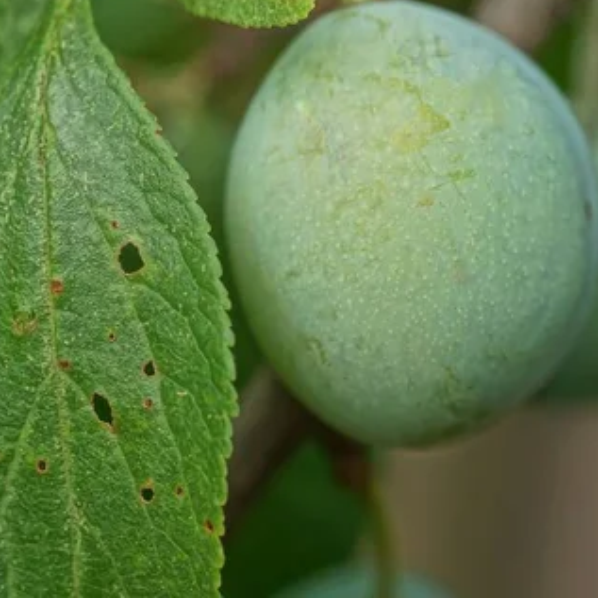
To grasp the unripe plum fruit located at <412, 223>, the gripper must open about 0.031 m.
